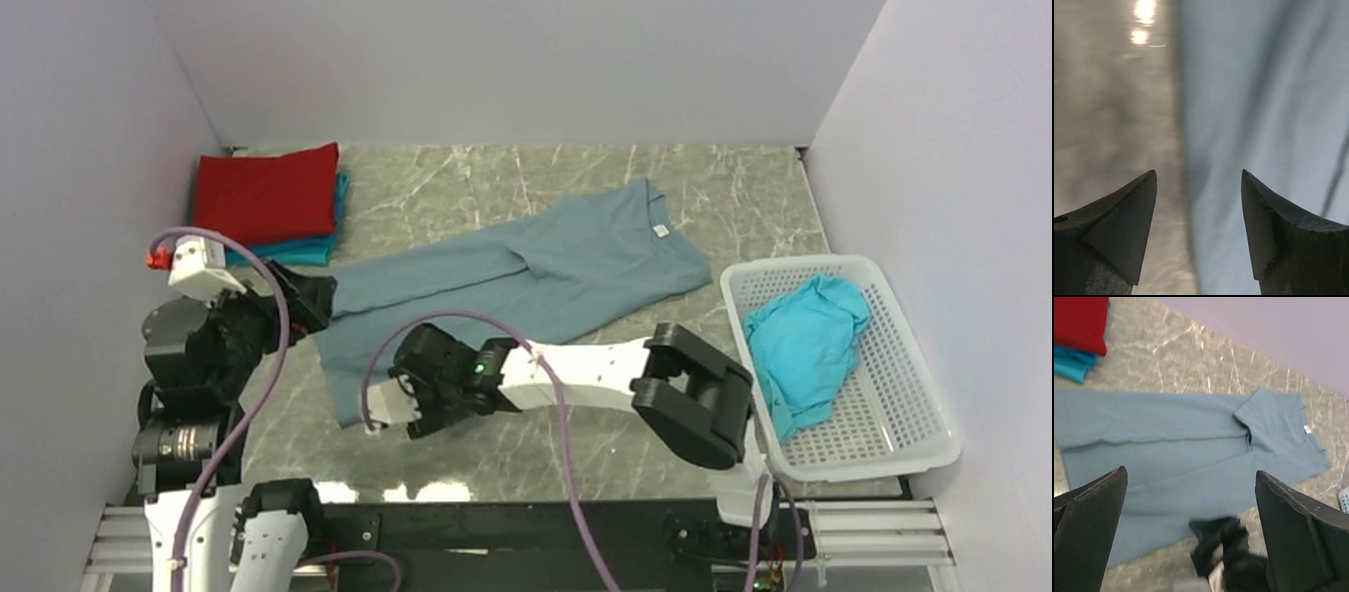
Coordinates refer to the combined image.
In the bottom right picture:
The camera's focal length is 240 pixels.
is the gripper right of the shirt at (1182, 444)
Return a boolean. true
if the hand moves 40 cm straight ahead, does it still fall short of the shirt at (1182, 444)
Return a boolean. false
